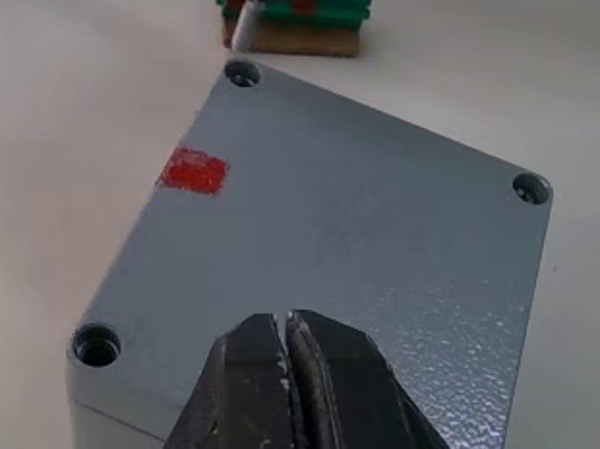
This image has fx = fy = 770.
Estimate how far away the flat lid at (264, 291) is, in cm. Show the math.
Actual span ≈ 7.5 cm
Edge pixels: (113, 261), (523, 344)
Apparent span = √((523 − 113)² + (344 − 261)²) = 418 px
Depth = focal length × actual span / apparent span = 770 × 7.5 / 418 = 13.8 cm
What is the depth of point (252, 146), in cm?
15.1
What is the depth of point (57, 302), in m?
0.188
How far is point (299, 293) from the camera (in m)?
0.136
